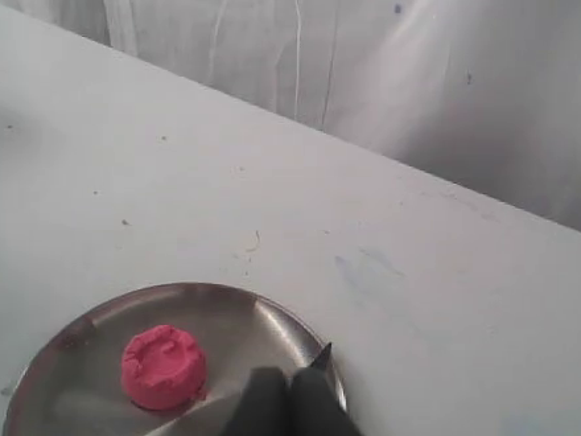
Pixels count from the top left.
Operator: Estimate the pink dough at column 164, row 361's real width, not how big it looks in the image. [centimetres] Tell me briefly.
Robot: Just about 6.6 centimetres.
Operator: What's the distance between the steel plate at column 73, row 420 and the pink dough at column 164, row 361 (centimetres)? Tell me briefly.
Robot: Looks like 8.0 centimetres.
